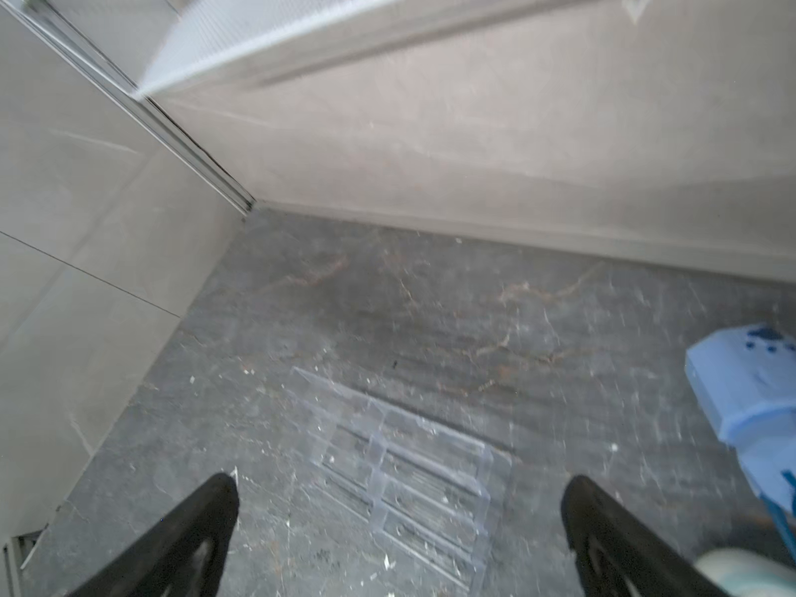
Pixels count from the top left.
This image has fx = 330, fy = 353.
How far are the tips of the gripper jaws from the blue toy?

0.236 m

